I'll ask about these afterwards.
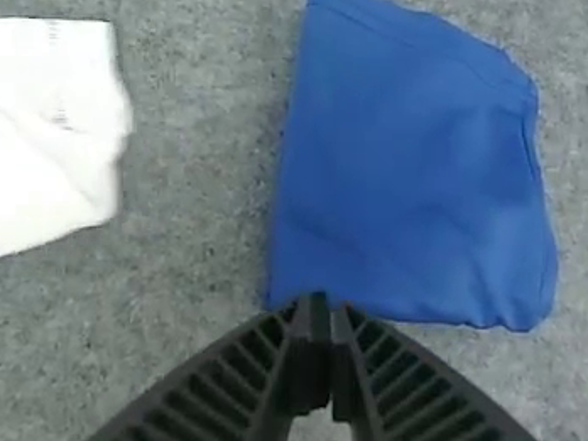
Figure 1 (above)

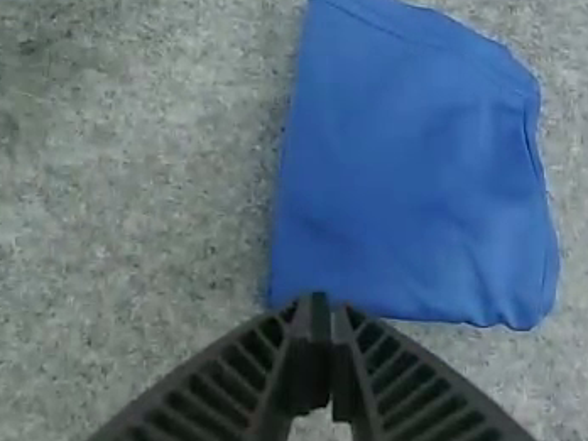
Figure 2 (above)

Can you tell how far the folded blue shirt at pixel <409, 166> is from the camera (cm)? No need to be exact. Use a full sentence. The depth of the folded blue shirt at pixel <409, 166> is 38cm.
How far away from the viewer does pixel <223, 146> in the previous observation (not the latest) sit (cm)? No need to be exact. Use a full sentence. In camera coordinates, pixel <223, 146> in the previous observation (not the latest) has a depth of 37cm.
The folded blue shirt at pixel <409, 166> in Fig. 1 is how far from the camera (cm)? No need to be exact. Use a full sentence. From where the picture was taken, the folded blue shirt at pixel <409, 166> in Fig. 1 is about 38cm away.
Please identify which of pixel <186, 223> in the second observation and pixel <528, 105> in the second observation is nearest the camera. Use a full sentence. Out of pixel <186, 223> in the second observation and pixel <528, 105> in the second observation, closest to the camera is pixel <186, 223> in the second observation.
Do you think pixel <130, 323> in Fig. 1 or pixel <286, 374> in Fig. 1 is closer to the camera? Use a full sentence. In the depth comparison of pixel <130, 323> in Fig. 1 and pixel <286, 374> in Fig. 1, the closer one is pixel <286, 374> in Fig. 1.
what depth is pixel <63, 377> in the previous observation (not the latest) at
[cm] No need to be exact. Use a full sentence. Looking through the camera, pixel <63, 377> in the previous observation (not the latest) is about 32cm away.
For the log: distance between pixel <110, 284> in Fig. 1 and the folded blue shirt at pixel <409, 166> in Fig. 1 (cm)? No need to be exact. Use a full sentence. In the real scene, pixel <110, 284> in Fig. 1 and the folded blue shirt at pixel <409, 166> in Fig. 1 are separated by 15cm, point to point.
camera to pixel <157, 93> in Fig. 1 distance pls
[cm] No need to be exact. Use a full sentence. The z-distance from the camera to pixel <157, 93> in Fig. 1 is 37cm.
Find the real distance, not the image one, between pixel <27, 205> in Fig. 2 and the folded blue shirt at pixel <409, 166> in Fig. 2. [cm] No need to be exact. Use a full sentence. Pixel <27, 205> in Fig. 2 and the folded blue shirt at pixel <409, 166> in Fig. 2 sit about 17cm from each other.
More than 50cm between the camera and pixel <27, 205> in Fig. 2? no
